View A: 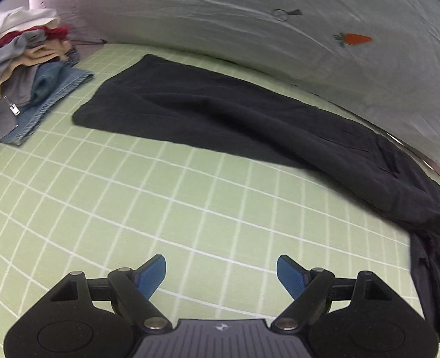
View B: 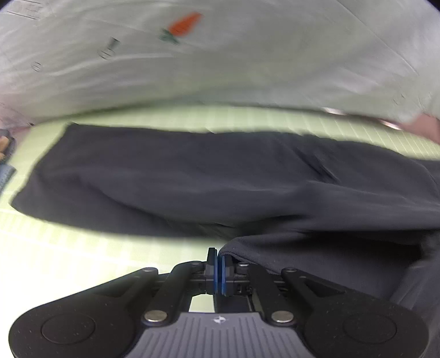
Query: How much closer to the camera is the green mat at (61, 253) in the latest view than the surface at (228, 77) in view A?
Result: 18.2 centimeters.
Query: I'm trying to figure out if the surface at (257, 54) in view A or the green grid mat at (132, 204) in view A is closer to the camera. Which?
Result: The green grid mat at (132, 204) in view A.
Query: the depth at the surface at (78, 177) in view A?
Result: Around 22.1 centimeters.
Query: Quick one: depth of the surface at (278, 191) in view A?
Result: Around 26.3 centimeters.
